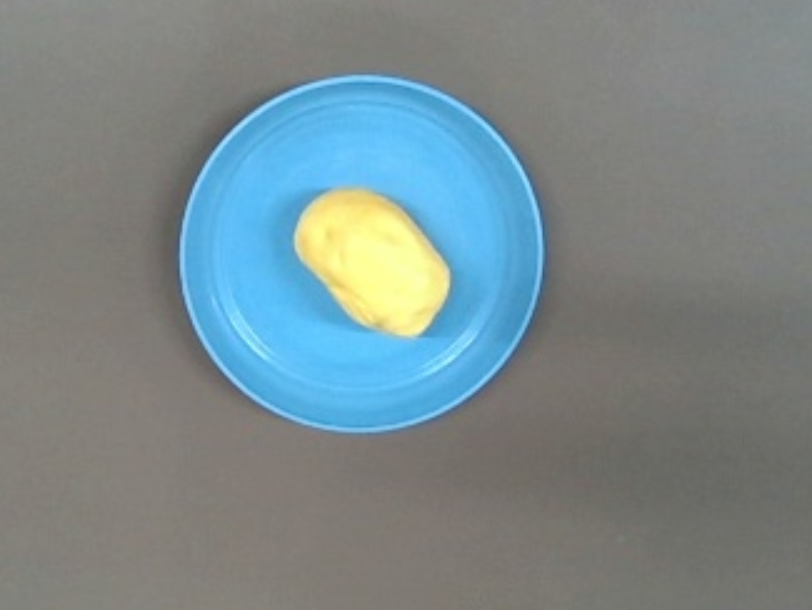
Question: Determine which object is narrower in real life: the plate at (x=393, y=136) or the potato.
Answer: potato

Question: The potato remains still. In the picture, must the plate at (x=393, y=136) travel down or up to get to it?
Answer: down

